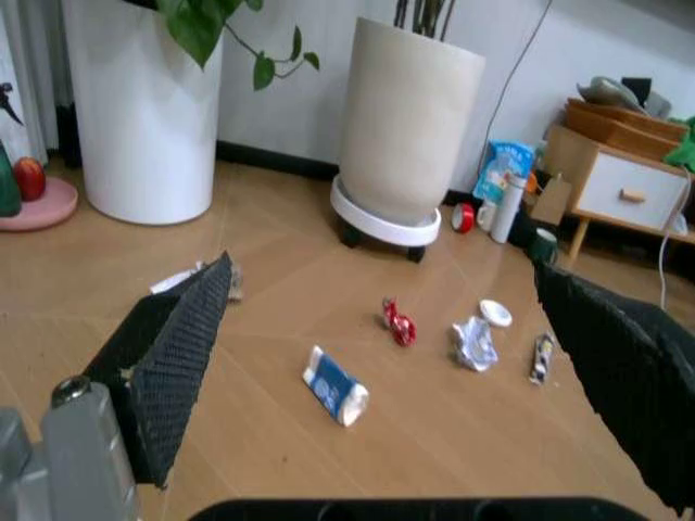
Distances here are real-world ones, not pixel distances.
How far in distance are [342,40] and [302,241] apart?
65.9 cm

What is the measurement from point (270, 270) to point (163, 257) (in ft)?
0.879

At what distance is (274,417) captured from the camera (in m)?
0.621

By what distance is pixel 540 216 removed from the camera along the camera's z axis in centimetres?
146.0

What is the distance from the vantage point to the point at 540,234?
1405 millimetres

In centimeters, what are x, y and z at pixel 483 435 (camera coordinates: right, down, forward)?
(28.4, 26.5, 70.6)

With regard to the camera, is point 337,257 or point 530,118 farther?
point 530,118

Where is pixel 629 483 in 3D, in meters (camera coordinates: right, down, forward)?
(0.582, 0.340, 0.703)

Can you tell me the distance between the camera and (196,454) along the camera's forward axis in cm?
53.9

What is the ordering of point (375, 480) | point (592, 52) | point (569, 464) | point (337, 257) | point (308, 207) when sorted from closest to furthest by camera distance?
point (375, 480)
point (569, 464)
point (337, 257)
point (308, 207)
point (592, 52)

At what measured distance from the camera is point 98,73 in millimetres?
807

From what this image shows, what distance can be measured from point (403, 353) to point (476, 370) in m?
0.184

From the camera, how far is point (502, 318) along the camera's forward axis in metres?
1.025

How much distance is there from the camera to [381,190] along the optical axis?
1.047m

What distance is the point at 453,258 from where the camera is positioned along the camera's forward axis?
4.177 ft

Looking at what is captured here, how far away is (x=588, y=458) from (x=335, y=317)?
1.944ft

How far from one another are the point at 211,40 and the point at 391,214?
599 millimetres

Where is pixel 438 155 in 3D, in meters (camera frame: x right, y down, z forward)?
(0.273, -0.233, 1.017)

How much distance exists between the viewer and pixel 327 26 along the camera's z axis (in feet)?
4.338

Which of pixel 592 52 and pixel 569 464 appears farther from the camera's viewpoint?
pixel 592 52

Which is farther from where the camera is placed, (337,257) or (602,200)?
(602,200)

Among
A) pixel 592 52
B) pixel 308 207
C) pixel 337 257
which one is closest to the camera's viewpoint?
pixel 337 257

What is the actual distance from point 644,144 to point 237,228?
64.16 inches
